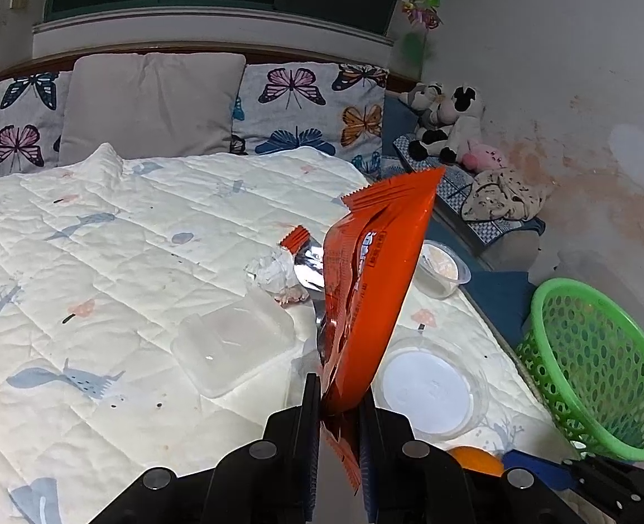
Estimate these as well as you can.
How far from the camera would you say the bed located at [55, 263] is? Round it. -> 10in
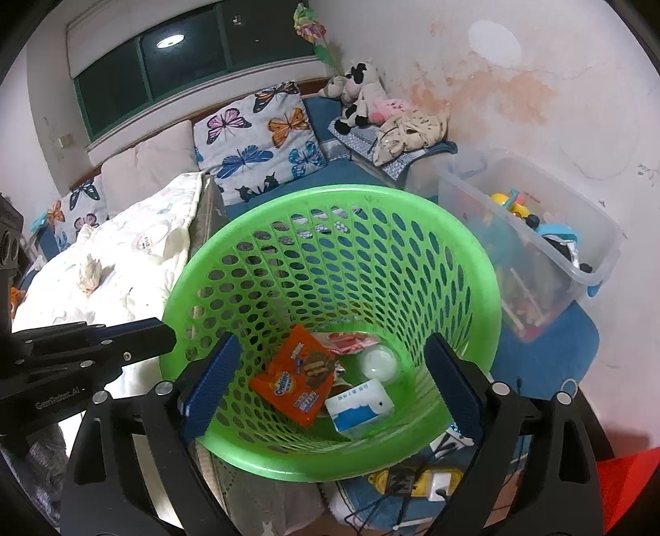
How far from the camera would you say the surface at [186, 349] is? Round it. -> 7in
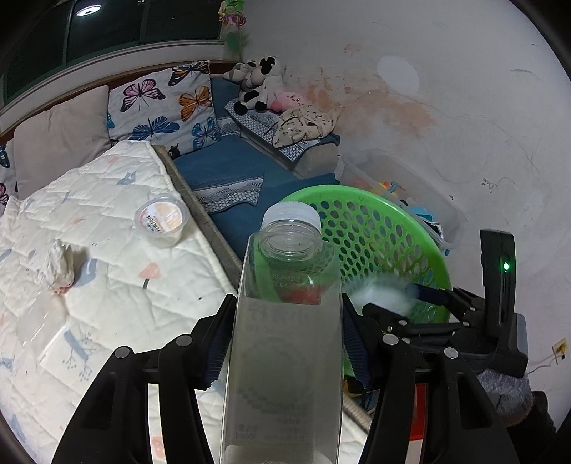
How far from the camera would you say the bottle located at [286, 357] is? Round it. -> 3in
